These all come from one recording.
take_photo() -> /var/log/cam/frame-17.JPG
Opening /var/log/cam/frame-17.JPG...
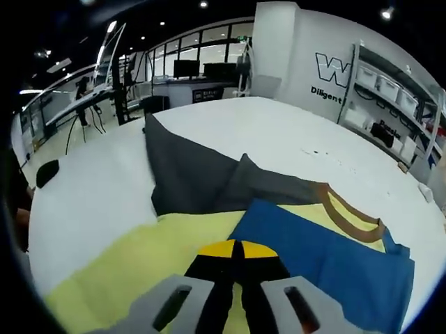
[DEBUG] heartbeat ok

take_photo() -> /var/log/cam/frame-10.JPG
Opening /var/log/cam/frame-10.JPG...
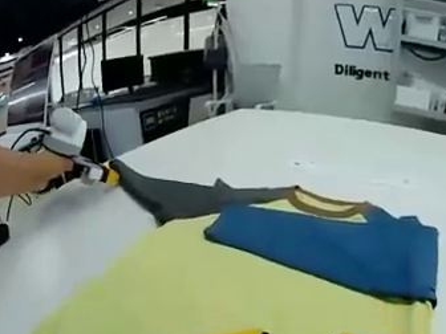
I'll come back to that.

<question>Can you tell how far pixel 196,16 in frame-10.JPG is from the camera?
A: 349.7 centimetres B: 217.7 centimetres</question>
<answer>A: 349.7 centimetres</answer>
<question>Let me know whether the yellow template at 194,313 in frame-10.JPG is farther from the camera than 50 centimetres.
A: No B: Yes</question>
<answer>A: No</answer>
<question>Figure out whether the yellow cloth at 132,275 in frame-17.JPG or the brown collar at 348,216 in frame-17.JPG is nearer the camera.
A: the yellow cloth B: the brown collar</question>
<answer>A: the yellow cloth</answer>
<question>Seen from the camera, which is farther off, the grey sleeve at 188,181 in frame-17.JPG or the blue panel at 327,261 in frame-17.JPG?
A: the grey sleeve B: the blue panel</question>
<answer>A: the grey sleeve</answer>
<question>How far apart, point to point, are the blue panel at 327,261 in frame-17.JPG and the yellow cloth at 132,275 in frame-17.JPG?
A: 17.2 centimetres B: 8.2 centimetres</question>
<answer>A: 17.2 centimetres</answer>
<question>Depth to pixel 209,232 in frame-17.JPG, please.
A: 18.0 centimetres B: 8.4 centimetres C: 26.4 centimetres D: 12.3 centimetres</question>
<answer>D: 12.3 centimetres</answer>
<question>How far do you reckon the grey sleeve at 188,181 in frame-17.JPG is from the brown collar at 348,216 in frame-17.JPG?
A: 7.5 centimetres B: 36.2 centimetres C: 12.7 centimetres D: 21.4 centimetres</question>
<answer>D: 21.4 centimetres</answer>
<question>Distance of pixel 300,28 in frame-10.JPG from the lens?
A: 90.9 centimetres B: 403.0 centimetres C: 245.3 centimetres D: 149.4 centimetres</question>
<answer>C: 245.3 centimetres</answer>
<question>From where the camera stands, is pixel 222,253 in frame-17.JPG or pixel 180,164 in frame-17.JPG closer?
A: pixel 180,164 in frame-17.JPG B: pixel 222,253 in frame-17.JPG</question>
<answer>B: pixel 222,253 in frame-17.JPG</answer>
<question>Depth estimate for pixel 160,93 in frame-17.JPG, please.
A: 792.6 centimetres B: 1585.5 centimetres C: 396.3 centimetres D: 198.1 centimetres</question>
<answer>D: 198.1 centimetres</answer>
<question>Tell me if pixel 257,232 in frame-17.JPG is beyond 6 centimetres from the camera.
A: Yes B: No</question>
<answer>A: Yes</answer>
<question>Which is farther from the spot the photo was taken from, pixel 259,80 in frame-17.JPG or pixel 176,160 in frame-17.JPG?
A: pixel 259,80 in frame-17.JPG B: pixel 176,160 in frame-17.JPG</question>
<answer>A: pixel 259,80 in frame-17.JPG</answer>
